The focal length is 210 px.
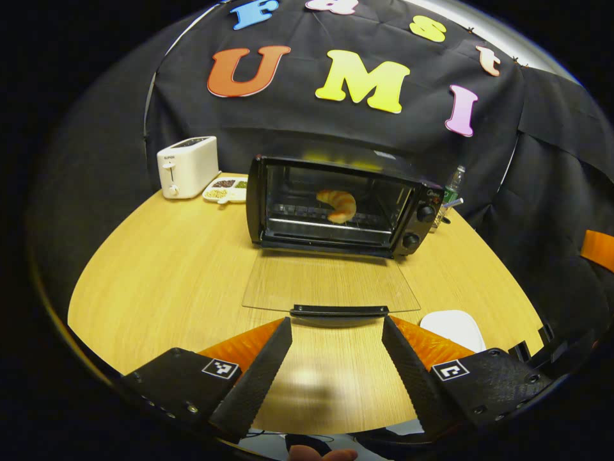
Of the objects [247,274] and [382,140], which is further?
[382,140]

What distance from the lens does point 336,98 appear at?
22.40 inches

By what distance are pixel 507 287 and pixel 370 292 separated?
1.359ft

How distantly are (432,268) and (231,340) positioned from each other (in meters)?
0.404

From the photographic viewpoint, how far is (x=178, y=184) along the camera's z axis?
45.1 centimetres

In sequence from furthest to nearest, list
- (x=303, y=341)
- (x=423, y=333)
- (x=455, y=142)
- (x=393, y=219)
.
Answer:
(x=455, y=142) → (x=393, y=219) → (x=303, y=341) → (x=423, y=333)

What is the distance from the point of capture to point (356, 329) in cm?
24.9

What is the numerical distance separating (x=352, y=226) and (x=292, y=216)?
109 mm

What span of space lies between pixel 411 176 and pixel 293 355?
347 mm

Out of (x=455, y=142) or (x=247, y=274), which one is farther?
(x=455, y=142)

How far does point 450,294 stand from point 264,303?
1.109 feet

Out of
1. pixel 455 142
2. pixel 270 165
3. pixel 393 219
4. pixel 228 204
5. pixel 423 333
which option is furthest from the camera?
pixel 455 142

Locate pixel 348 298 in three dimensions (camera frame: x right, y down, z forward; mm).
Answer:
(62, 120, 297)

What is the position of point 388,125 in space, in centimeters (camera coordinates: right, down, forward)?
(27.7, -44.1, 61.4)

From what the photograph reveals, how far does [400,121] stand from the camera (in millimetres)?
599

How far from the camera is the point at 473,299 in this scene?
0.292 meters

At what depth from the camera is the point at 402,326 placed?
0.369 feet

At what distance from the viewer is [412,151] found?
2.182ft

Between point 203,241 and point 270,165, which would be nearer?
point 270,165

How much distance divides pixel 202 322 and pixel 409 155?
84.9cm

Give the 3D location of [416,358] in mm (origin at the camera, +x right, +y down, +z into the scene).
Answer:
(51, 74, 72)

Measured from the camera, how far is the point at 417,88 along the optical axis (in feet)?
1.654

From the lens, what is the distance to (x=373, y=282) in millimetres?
326
